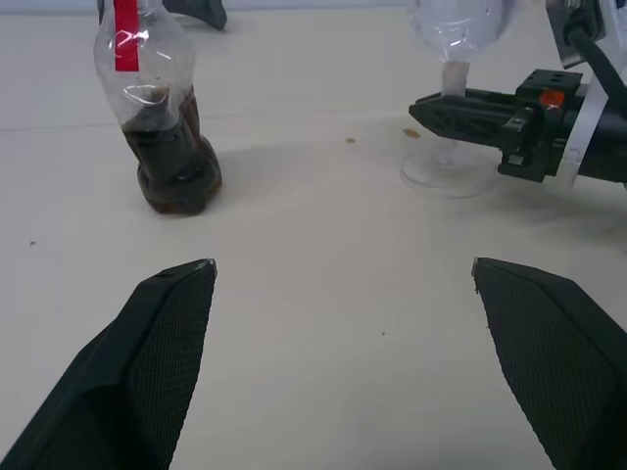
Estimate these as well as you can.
Q1. Check whether the distance from the camera to the spot at <138, 81> exceeds 30 centimetres.
A1. no

Q2. Check whether the distance from the camera to the spot at <560, 36> exceeds 30 centimetres.
A2. no

Q3. Check whether the distance from the camera to the spot at <555, 106> exceeds 9 centimetres.
A3. yes

